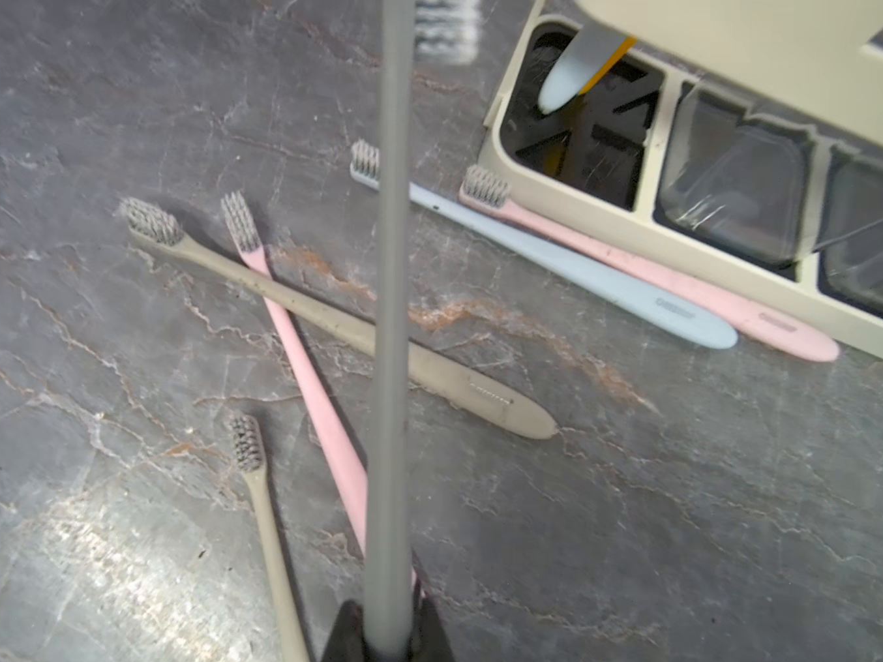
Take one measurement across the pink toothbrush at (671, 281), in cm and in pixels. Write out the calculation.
Real span ≈ 18.2 cm
Edge pixels: (464, 181), (833, 360)
Span in pixels = √((833 - 464)² + (360 - 181)²) = 410 px
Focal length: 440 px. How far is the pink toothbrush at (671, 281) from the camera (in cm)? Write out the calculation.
Depth = focal length × real span / span in pixels = 440 × 18.2 / 410 = 19.5 cm
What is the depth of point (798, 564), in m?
0.18
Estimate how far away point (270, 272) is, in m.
0.18
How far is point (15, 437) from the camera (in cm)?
16.4
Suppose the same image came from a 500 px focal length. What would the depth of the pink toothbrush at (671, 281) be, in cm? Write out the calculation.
Depth = focal length × real span / span in pixels = 500 × 18.2 / 410 = 22.2 cm
